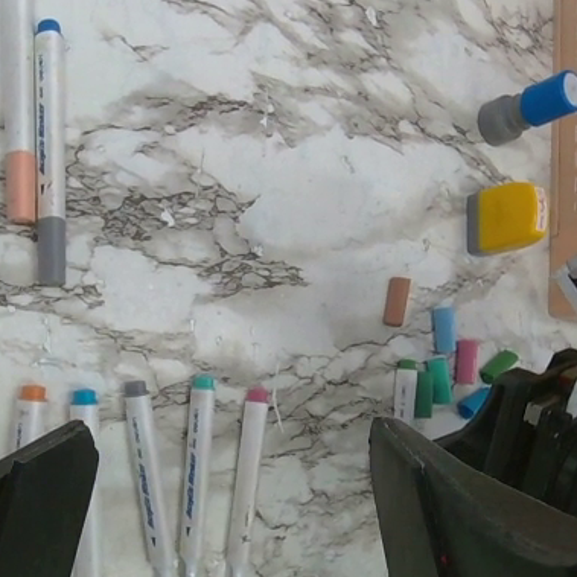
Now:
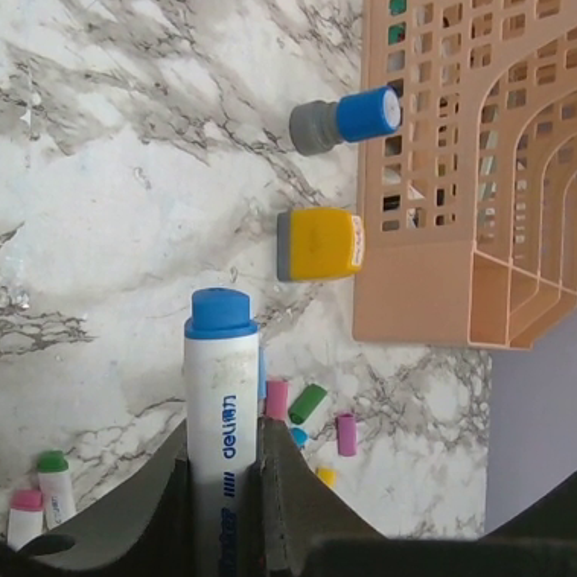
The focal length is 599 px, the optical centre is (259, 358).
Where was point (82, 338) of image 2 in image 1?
[300, 283]
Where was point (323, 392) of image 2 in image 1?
[516, 358]
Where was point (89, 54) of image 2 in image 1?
[307, 74]
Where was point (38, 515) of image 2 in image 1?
[265, 406]
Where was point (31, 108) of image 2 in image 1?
[266, 115]
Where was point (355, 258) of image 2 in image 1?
[539, 223]
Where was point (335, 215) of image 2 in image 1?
[519, 187]
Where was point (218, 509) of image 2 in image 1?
moved
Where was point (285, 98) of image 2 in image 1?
[473, 97]
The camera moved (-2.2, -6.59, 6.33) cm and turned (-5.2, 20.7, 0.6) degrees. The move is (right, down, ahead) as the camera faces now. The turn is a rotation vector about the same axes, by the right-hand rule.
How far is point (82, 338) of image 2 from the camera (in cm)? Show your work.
Match in image 1: (300, 283)
Lens distortion: small
Without the rotation = (300, 283) rotated by (5.2, -20.7, -0.6) degrees = (76, 223)
Disparity in y = 223 − 338 = -115 px
Pixels from centre = 223 − 358 = -135 px
Depth = (focal length × move down − pixels from centre × move ahead) ÷ disparity = (599 × (-6.59) − (-135) × 6.33) ÷ (-115) = (-3947.41 − (-854.55)) ÷ (-115) = -3092.86 ÷ (-115) = 26.9 cm
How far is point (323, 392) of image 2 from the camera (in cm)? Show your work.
Match in image 1: (516, 358)
Lens distortion: small
Without the rotation = (516, 358) rotated by (5.2, -20.7, -0.6) degrees = (286, 304)
Disparity in y = 304 − 392 = -88 px
Pixels from centre = 304 − 358 = -54 px
Depth = (focal length × move down − pixels from centre × move ahead) ÷ disparity = (599 × (-6.59) − (-54) × 6.33) ÷ (-88) = (-3947.41 − (-341.82)) ÷ (-88) = -3605.59 ÷ (-88) = 41.0 cm
